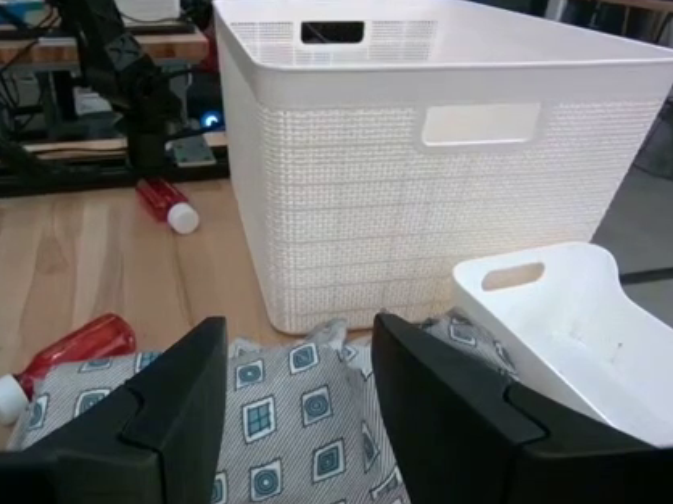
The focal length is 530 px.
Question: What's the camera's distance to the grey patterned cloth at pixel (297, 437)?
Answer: 261 millimeters

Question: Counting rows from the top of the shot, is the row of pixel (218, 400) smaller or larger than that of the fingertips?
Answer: larger

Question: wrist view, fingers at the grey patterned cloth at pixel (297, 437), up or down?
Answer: down

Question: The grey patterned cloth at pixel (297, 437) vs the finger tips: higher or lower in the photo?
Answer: lower

